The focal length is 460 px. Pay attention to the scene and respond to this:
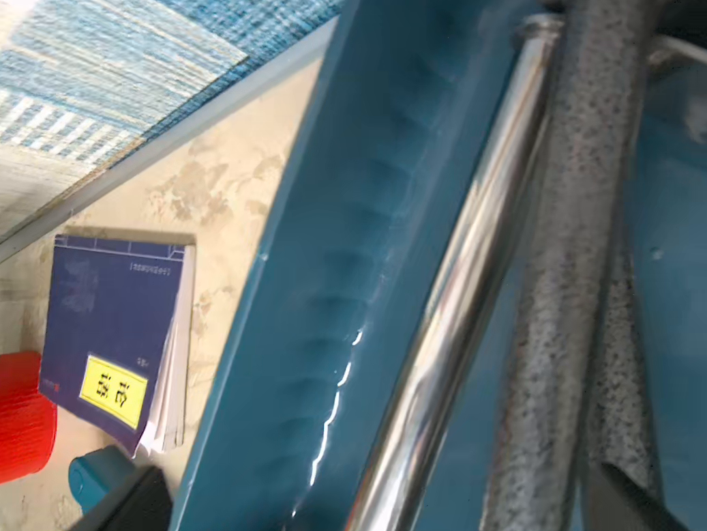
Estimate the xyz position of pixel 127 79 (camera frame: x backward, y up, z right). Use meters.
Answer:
(-0.320, 0.121, -0.156)

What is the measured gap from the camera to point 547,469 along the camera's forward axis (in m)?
0.11

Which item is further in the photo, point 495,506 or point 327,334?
point 327,334

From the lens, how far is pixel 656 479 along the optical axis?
12.9cm

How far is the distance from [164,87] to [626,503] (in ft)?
1.16

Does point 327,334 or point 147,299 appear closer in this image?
point 327,334

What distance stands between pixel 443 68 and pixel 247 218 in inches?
6.13

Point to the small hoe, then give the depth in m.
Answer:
(571, 269), 0.110 m

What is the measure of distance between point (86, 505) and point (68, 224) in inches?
8.73

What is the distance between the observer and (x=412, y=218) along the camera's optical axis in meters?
0.23

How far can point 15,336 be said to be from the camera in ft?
1.62

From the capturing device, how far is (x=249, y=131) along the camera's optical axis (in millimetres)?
301

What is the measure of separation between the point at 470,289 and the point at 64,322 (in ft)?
1.27

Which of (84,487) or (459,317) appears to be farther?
(84,487)

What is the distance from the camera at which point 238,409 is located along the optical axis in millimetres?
213

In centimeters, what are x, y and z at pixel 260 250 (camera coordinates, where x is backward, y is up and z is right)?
(-18.9, 0.6, -3.7)

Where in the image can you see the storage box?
[288,285]

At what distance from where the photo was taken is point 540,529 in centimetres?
11.3

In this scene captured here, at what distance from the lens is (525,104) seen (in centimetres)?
14.2
